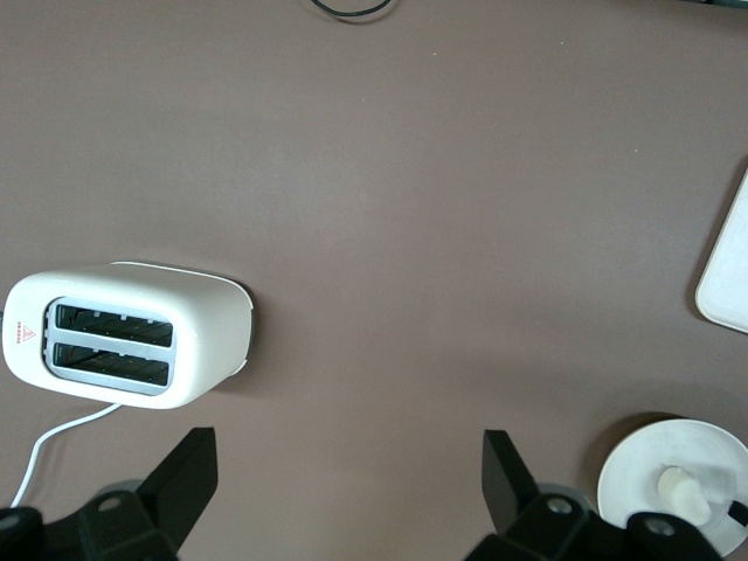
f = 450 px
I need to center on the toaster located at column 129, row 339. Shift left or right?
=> left
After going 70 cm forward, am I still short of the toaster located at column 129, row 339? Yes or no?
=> no
